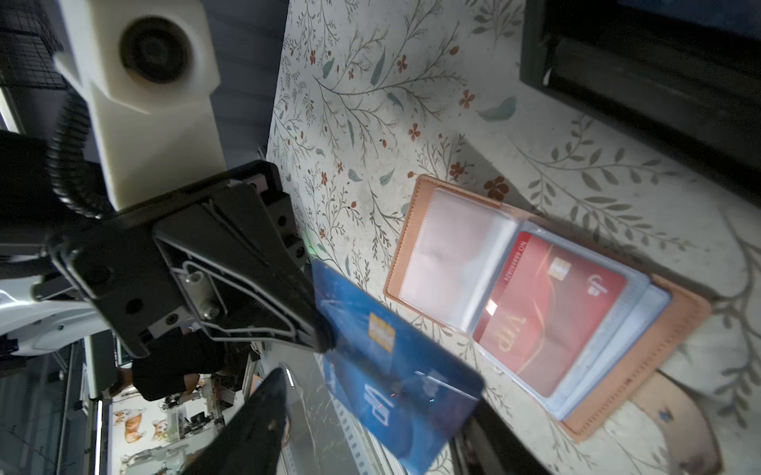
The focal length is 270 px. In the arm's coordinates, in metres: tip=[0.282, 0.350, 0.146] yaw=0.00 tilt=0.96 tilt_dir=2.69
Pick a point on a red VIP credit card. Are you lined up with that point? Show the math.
Red VIP credit card: pixel (553, 295)
Spot straight below the gripper: (523, 306)
Gap right in the image ≈ 0.016 m
Gap up in the image ≈ 0.010 m
Image right, in the arm's axes = (cos(yaw), sin(yaw)) = (cos(0.00), sin(0.00)) = (1.000, 0.000)
Image up, in the arm's axes = (-sin(yaw), cos(yaw)) = (0.000, 1.000)
Move = gap right · image right + gap up · image up = 0.016 · (1.000, 0.000) + 0.010 · (0.000, 1.000) = (0.016, 0.010) m
Target = tip + move = (0.282, 0.350) + (0.016, 0.010) = (0.298, 0.360) m
Distance to move = √(0.016² + 0.010²) = 0.019 m
Lined up (within 0.02 m)? 0.019 < 0.02, so yes
